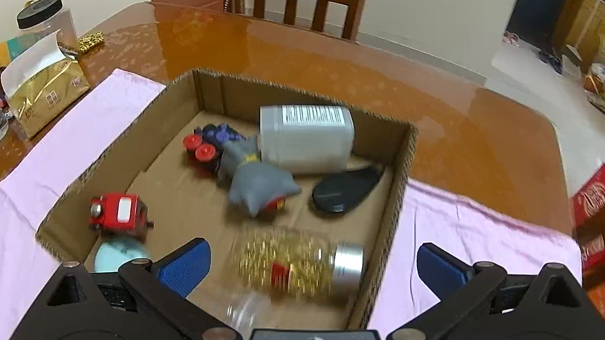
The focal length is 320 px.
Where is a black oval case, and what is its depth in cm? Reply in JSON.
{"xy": [347, 190], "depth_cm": 30.0}
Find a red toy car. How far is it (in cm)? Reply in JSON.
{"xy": [119, 212], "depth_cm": 21.9}
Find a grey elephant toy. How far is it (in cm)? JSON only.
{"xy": [257, 184], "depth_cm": 26.0}
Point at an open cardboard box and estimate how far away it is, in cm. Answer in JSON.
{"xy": [386, 240], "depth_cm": 21.3}
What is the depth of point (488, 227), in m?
0.307
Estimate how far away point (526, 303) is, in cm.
6.3
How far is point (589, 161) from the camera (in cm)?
155.5
